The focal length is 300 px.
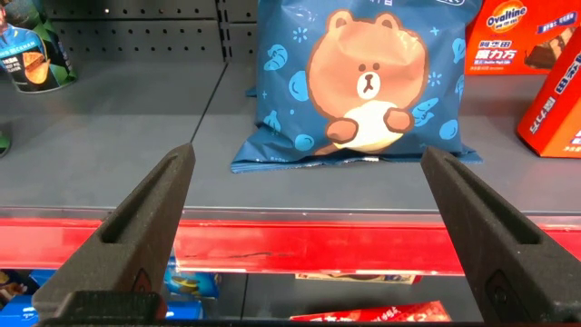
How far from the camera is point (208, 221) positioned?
0.715 ft

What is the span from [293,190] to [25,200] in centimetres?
20.9

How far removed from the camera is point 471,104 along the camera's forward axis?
0.339m

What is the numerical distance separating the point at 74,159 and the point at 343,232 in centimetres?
24.8

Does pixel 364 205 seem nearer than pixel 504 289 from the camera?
No

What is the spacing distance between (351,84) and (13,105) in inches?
15.67

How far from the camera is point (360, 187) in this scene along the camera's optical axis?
0.237 metres

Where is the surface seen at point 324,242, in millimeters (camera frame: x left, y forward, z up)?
(-26, 216, -59)

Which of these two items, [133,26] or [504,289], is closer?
[504,289]

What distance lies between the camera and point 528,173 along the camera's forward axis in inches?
9.73

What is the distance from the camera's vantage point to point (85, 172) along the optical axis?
0.836 feet

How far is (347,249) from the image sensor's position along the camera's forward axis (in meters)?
0.217

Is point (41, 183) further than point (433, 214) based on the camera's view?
Yes

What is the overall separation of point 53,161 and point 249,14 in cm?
30.7

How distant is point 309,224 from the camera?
0.699ft

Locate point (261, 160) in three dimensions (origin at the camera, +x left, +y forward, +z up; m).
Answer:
(0.023, 0.251, 0.002)

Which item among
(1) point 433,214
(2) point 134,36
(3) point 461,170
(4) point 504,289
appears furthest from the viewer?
(2) point 134,36

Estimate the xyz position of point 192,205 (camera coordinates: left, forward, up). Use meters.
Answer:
(0.073, 0.223, -0.032)

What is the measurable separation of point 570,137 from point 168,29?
1.602 feet

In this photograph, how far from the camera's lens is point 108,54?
0.458 meters

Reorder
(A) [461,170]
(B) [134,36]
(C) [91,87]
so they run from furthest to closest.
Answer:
(B) [134,36]
(C) [91,87]
(A) [461,170]

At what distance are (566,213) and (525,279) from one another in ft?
0.673

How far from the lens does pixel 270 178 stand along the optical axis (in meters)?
0.246
